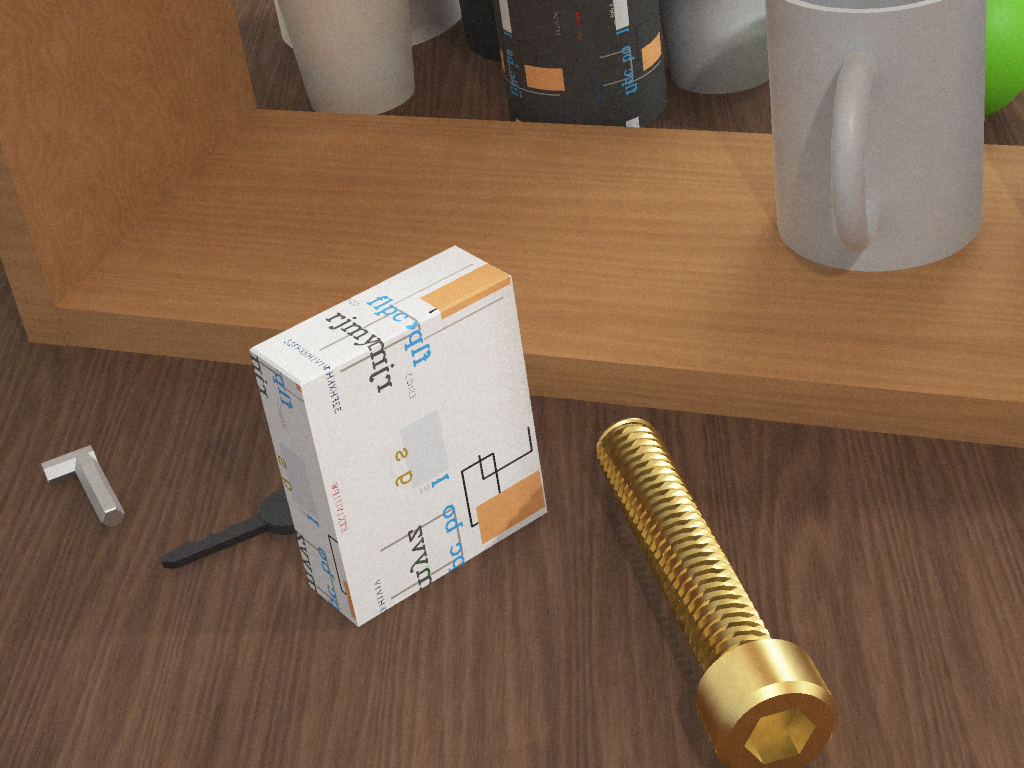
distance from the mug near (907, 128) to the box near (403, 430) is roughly 19 cm
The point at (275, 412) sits 48 cm from the camera.
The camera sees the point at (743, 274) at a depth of 60 cm.
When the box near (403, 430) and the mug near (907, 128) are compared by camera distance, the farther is the mug.
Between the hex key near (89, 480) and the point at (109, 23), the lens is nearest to the hex key near (89, 480).
